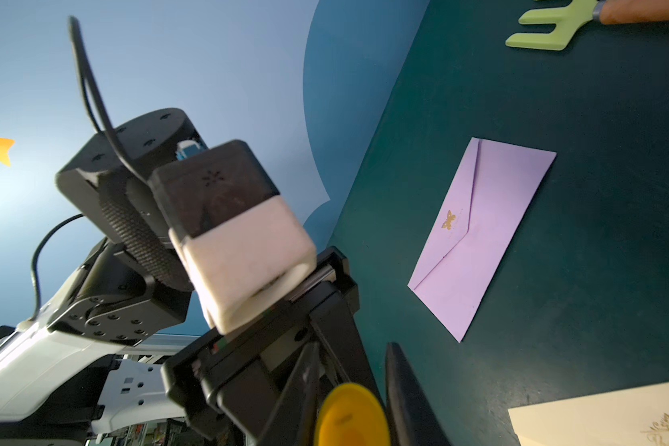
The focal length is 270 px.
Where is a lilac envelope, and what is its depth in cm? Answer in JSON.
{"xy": [500, 172], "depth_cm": 32.4}
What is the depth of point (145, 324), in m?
0.20
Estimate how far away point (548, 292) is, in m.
0.25
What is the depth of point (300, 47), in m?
0.52
